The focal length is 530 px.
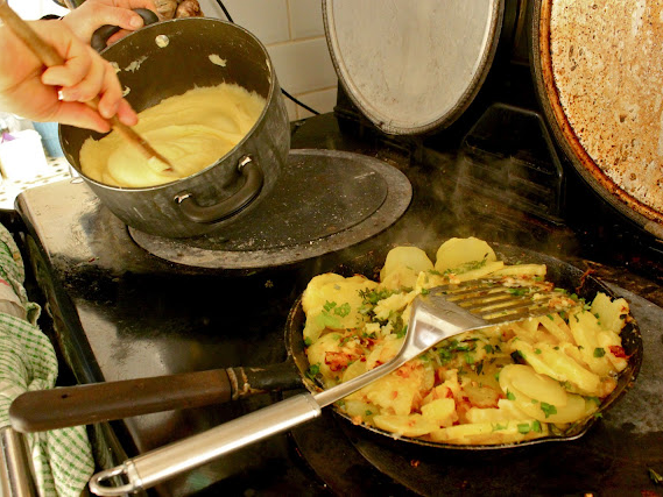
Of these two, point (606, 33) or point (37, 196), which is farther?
point (37, 196)

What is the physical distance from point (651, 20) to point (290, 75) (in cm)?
124

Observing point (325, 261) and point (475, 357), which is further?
point (325, 261)

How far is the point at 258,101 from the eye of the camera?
1.18 meters

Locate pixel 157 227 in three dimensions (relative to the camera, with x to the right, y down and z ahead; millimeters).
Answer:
(-321, -39, 980)

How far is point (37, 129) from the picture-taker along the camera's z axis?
2.87 metres

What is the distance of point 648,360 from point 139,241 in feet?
3.18

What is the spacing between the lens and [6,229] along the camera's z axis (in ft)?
3.74

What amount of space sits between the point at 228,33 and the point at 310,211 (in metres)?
0.41

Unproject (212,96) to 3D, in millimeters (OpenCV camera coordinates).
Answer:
(-274, -353, 1223)

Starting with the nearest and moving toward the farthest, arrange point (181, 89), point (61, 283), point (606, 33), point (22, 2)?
point (606, 33), point (61, 283), point (181, 89), point (22, 2)

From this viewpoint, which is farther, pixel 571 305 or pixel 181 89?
pixel 181 89

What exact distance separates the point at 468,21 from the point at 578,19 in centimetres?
29

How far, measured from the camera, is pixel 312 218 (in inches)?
45.6

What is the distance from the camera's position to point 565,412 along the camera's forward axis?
58 cm

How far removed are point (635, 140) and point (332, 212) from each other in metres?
0.59

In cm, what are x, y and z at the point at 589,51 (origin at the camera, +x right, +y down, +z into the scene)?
(39, -30, 81)

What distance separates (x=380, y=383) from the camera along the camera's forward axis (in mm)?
623

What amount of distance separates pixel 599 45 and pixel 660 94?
115 mm

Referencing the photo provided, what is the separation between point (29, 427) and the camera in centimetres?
51

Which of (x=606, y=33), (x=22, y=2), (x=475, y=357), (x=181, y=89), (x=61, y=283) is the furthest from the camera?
(x=22, y=2)

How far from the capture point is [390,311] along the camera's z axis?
725 millimetres

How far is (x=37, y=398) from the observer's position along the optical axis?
0.52 meters
